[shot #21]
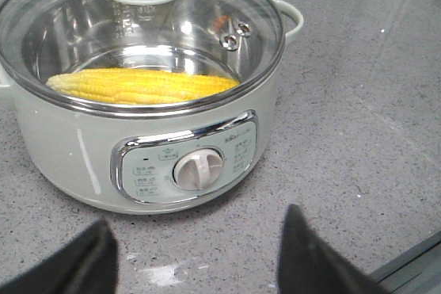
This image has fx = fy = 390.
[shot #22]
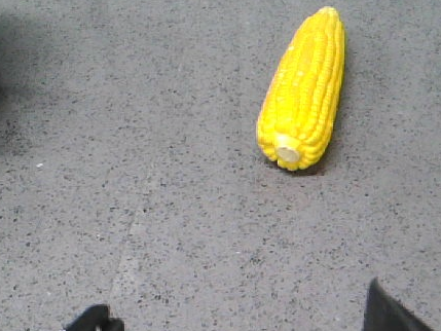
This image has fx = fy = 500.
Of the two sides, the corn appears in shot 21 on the left.
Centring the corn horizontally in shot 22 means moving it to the left.
